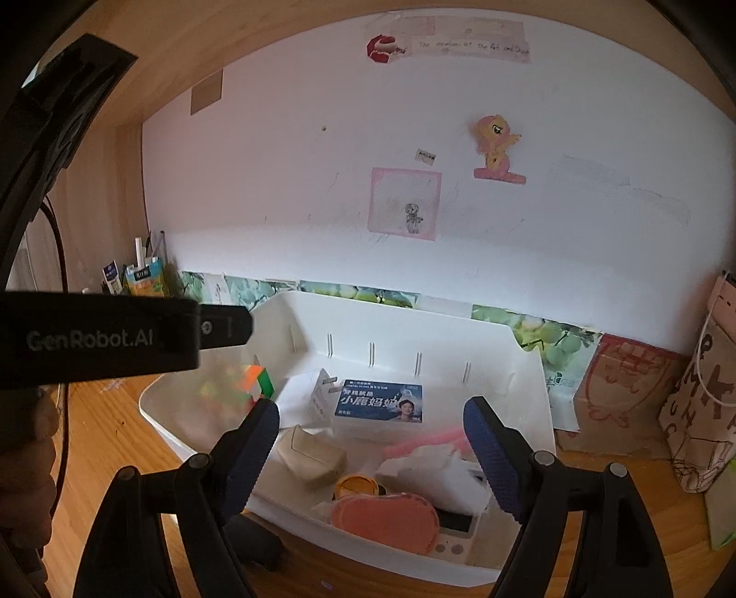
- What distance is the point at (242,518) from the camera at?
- Roughly 6.4 inches.
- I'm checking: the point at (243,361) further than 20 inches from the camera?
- No.
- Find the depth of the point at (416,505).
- Roughly 6.2 inches.
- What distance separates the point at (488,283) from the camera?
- Roughly 10.8 inches.
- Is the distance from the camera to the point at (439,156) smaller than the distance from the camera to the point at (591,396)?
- Yes.
